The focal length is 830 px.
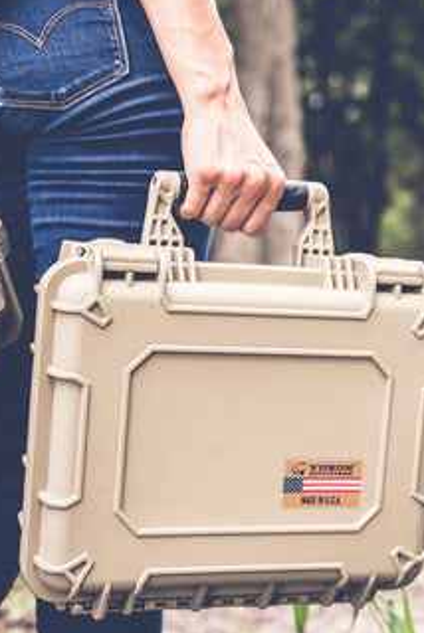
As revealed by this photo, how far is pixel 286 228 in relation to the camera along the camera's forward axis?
16.8 feet

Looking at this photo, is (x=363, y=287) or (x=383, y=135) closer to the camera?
(x=363, y=287)

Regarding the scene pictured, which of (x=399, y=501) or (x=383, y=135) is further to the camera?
(x=383, y=135)

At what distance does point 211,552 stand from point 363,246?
900 centimetres

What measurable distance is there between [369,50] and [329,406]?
355 inches

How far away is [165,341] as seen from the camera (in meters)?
0.91

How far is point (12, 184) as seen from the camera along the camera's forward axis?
3.86ft

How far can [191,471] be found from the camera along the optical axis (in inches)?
37.2

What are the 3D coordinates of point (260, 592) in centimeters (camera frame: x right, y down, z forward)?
(6, 33, 100)

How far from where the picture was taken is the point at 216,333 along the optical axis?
932 millimetres

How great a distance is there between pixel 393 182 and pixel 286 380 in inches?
438

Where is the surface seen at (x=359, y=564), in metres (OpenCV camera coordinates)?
(0.18, 0.30, 1.02)

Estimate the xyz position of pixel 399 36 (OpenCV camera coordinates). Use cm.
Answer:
(211, -316, 941)

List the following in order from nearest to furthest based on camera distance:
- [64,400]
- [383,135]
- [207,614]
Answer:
[64,400] → [207,614] → [383,135]

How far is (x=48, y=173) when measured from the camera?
104 cm

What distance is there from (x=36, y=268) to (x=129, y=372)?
32 cm

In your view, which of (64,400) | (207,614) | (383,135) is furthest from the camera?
(383,135)

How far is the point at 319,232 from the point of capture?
1.07 m

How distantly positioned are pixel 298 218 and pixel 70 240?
441 cm

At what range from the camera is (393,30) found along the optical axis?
9.36 metres

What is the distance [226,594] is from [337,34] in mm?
9039

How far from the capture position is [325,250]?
1.07 meters
